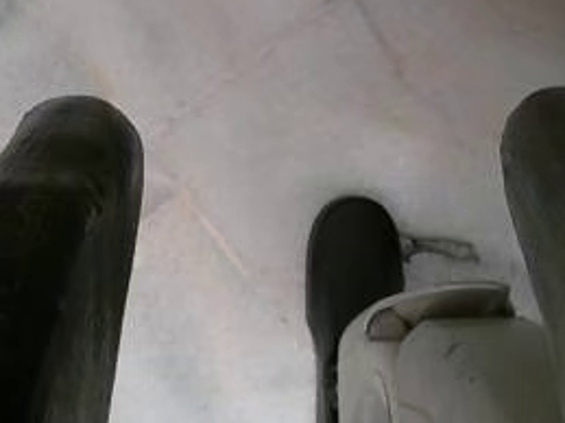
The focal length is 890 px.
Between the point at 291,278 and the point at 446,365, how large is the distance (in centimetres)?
37.1

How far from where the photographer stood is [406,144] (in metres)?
0.648

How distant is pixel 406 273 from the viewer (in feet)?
2.159

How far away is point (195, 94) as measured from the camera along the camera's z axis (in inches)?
25.27

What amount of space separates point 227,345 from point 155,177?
13.3 cm

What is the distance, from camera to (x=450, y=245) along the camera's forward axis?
0.656 meters

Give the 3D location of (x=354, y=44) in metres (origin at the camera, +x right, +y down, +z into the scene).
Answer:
(0.052, -0.122, 0.640)

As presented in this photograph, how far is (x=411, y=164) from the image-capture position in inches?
25.57

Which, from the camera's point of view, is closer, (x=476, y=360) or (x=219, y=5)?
(x=476, y=360)

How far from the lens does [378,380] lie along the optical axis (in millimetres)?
360

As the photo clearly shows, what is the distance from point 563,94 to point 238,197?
21.77 inches

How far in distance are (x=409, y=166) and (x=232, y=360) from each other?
0.191m

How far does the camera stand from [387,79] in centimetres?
64.3

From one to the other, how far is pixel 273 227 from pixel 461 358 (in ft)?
1.224

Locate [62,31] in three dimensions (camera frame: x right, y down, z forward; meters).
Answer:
(-0.162, -0.131, 0.636)

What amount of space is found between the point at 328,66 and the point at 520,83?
5.55 inches

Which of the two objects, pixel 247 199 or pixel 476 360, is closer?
pixel 476 360

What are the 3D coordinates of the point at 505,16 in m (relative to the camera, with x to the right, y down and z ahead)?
(0.162, -0.142, 0.639)

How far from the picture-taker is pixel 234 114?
0.644 meters

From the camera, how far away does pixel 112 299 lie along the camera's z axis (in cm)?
8.4
